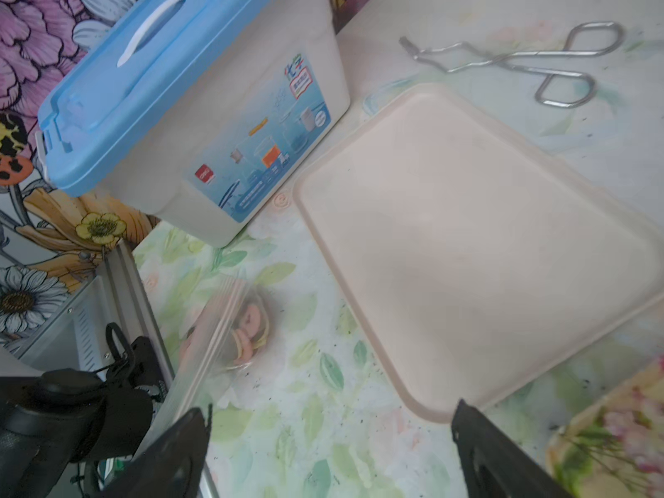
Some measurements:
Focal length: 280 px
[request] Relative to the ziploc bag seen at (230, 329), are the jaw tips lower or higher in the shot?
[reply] lower
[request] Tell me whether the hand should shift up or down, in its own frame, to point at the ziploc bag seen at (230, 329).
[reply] down
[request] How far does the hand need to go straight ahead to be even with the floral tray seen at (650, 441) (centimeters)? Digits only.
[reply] 4.4
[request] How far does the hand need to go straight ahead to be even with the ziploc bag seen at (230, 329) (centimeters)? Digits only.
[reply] 14.1
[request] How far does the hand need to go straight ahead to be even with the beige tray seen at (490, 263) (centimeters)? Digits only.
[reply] 15.6
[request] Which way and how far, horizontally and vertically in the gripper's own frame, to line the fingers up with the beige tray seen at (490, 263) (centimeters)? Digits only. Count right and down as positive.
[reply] [13.7, 2.4]
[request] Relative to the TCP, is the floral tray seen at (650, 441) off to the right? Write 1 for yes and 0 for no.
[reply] 1
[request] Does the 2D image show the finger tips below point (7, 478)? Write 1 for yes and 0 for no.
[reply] 0
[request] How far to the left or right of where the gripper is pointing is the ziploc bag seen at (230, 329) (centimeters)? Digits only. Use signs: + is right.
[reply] -9.6
